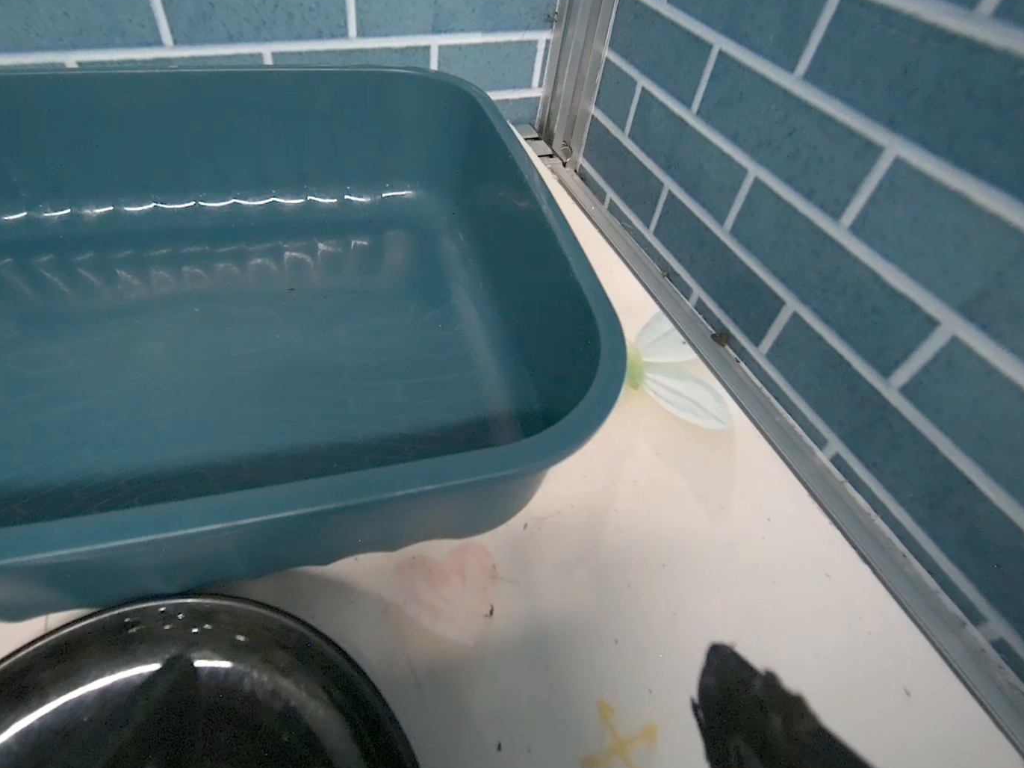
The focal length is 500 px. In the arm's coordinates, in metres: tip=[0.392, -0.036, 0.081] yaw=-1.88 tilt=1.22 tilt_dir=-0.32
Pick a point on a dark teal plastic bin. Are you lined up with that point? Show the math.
Dark teal plastic bin: pixel (148, 322)
Where the gripper would land if lowered straight down: (427, 749)
Gap right in the picture ≈ -0.132 m
Gap up in the picture ≈ 0.155 m
Picture right, in the arm's axes = (cos(yaw), sin(yaw)) = (cos(-1.88), sin(-1.88)) = (-0.304, -0.953)
Picture up, in the arm's axes = (-sin(yaw), cos(yaw)) = (0.953, -0.304)
Move = gap right · picture right + gap up · picture up = -0.132 · (-0.304, -0.953) + 0.155 · (0.953, -0.304) = (0.188, 0.079) m
New position = tip + move = (0.392, -0.036) + (0.188, 0.079) = (0.580, 0.043) m
Length of the move = √(0.188² + 0.079²) = 0.204 m
Lined up (within 0.02 m)? 0.204 ≥ 0.02, so no
